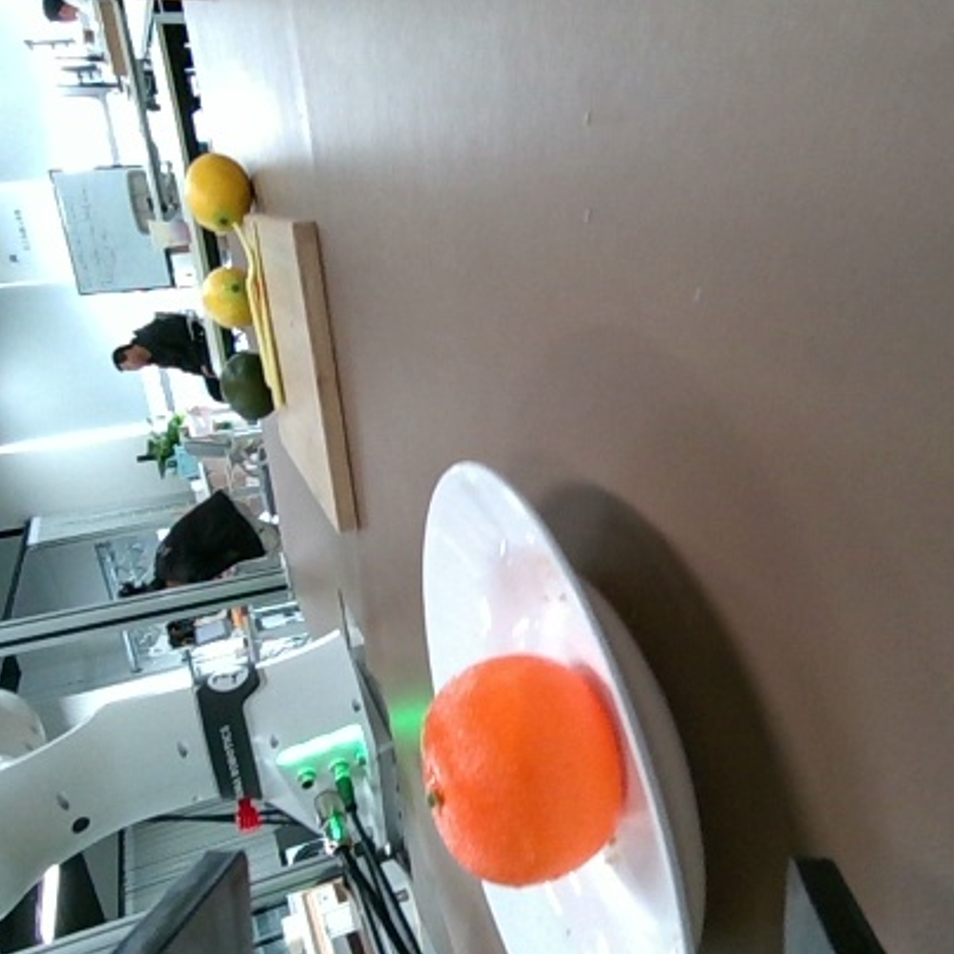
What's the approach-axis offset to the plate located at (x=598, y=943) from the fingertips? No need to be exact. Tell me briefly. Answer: 15 cm ahead.
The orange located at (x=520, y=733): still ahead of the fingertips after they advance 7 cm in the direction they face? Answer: Yep.
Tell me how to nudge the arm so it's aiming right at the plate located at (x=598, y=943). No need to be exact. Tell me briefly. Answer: 2 cm to the right and 10 cm down.
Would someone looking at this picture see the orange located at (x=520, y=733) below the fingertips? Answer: Nope.
